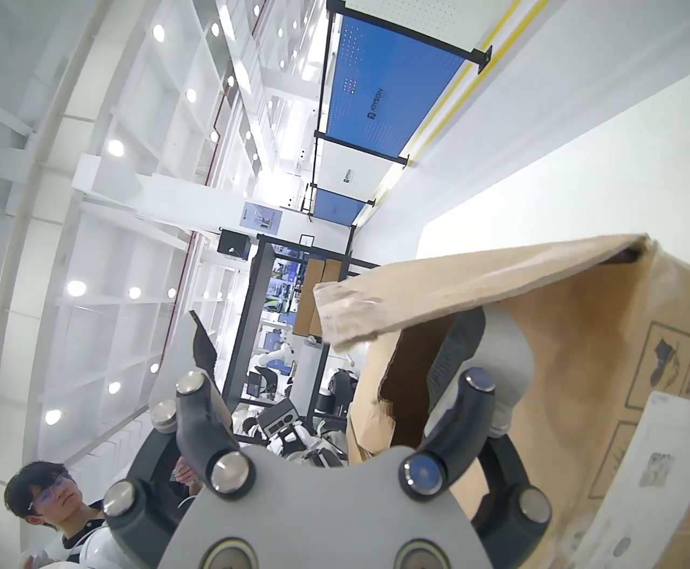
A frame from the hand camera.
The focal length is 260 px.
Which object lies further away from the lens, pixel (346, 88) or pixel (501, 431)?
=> Pixel (346, 88)
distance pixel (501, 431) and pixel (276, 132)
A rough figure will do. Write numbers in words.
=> Seven hundred three centimetres
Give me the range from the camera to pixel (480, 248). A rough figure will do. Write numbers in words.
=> Forty-six centimetres
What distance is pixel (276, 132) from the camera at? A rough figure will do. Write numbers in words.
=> Five hundred ninety-two centimetres
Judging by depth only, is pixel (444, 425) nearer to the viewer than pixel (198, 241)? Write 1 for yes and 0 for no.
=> 1
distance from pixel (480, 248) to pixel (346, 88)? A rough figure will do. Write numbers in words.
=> Two hundred nine centimetres
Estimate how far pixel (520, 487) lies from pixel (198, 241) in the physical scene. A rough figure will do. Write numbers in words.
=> Six hundred thirty-nine centimetres
